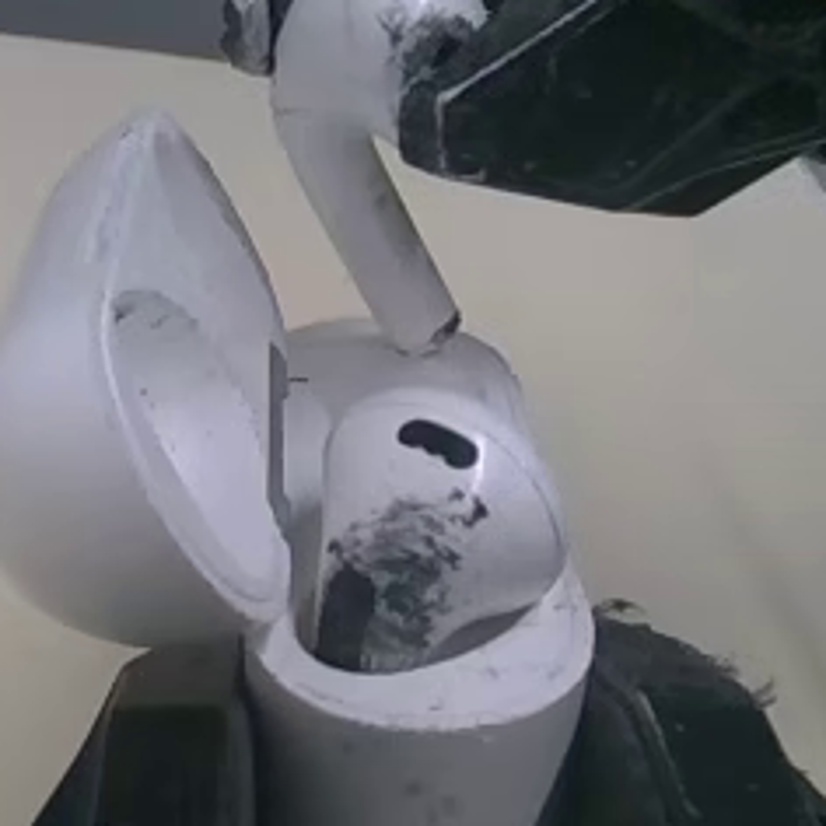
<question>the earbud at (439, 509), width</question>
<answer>0.5in.</answer>
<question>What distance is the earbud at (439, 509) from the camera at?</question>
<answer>3.1in.</answer>
